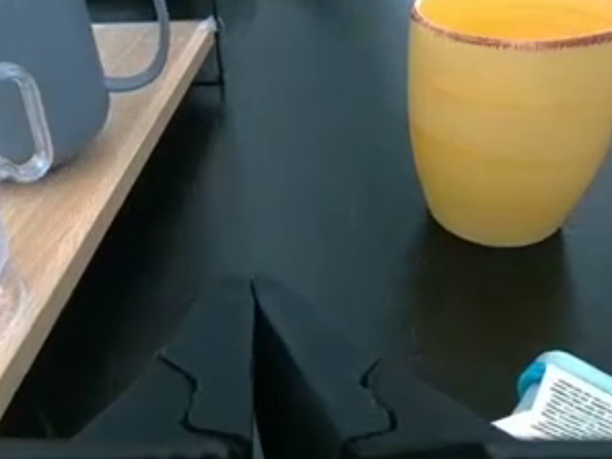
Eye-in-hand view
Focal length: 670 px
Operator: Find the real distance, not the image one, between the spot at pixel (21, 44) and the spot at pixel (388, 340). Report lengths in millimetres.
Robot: It comes to 199 millimetres.
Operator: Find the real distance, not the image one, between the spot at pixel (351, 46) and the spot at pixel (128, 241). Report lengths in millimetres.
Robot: It comes to 278 millimetres.
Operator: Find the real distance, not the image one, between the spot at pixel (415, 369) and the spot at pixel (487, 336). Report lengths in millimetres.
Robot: It comes to 36 millimetres.
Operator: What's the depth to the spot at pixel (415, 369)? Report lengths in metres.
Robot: The depth is 0.275 metres.
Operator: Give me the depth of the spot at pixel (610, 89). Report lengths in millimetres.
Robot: I'd estimate 273 millimetres.
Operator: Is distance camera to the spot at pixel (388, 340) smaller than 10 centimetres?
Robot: nope
